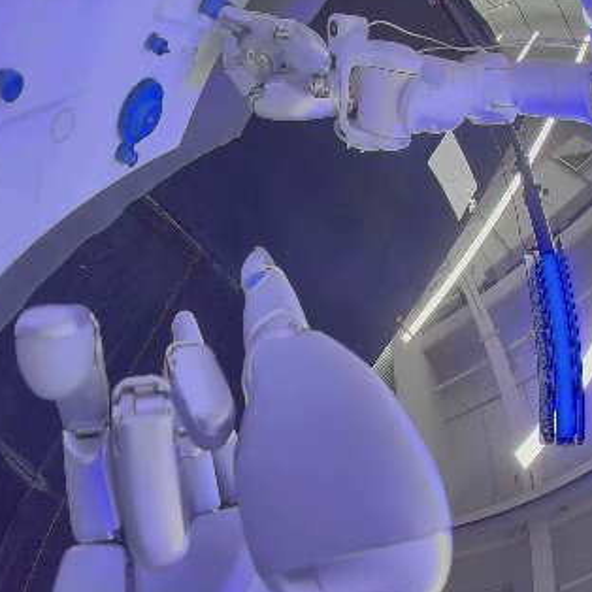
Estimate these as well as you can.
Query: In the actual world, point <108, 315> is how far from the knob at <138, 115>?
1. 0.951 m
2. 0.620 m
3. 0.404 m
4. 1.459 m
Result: 2
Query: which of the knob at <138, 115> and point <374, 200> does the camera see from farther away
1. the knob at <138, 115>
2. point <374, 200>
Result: 2
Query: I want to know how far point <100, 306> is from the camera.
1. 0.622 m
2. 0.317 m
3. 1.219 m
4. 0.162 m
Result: 1
